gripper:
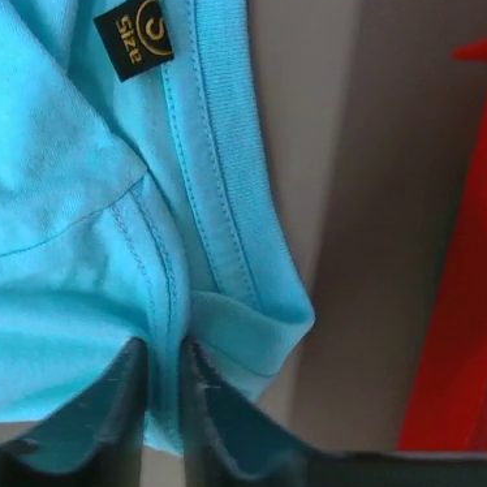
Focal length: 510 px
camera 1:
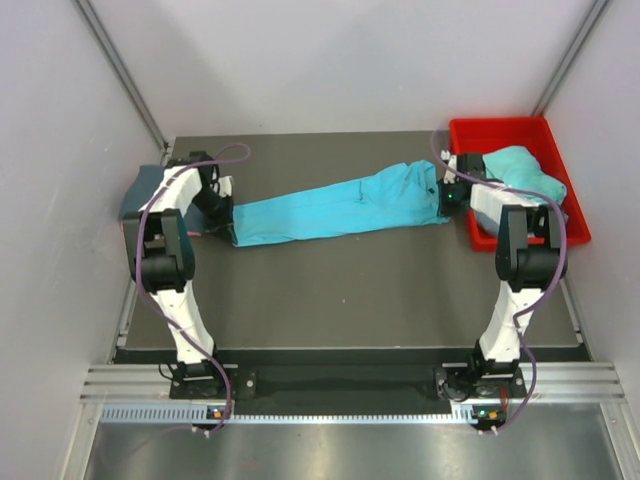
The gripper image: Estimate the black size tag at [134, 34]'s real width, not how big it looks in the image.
I'd put it at 1.5 cm.
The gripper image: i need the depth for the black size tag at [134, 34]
Its depth is about 12.3 cm.
